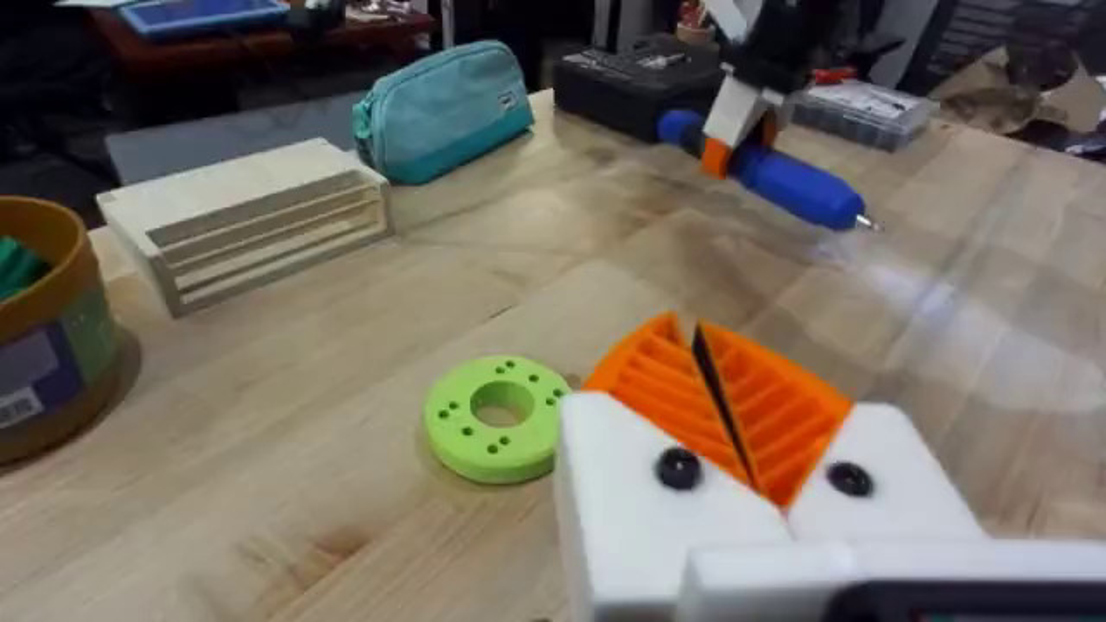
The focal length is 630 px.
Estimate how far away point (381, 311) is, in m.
0.460
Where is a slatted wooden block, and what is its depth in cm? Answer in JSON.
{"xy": [225, 225], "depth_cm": 46.8}
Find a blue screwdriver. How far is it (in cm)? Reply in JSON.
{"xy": [807, 190], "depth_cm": 50.1}
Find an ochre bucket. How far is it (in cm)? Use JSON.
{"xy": [59, 330], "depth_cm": 32.0}
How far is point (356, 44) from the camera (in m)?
1.423
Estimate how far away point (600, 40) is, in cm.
269.9
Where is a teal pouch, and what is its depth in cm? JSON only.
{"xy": [443, 109], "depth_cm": 62.8}
